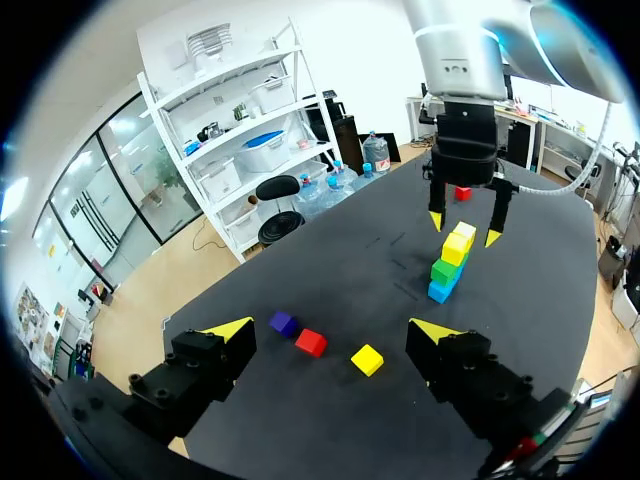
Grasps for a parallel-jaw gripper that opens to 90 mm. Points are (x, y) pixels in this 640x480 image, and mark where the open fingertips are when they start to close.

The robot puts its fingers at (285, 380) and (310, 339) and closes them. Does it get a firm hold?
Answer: No

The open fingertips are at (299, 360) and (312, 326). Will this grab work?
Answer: Yes

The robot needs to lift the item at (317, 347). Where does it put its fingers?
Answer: [[311, 361], [317, 330]]

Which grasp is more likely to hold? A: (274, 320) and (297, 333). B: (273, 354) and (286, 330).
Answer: A

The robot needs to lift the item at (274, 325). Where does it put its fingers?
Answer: [[282, 348], [291, 307]]

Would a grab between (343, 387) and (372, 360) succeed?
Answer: No

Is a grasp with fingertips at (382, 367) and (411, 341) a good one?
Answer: No

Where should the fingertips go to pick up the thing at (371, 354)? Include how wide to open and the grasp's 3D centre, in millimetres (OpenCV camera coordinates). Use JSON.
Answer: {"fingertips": [[354, 375], [381, 349]], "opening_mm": 52, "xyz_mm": [52, 161, 252]}

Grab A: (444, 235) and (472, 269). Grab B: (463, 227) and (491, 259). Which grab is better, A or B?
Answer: A

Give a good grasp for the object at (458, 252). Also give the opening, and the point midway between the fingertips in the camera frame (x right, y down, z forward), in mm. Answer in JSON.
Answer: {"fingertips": [[438, 249], [468, 264]], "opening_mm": 54, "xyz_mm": [182, 19, 273]}

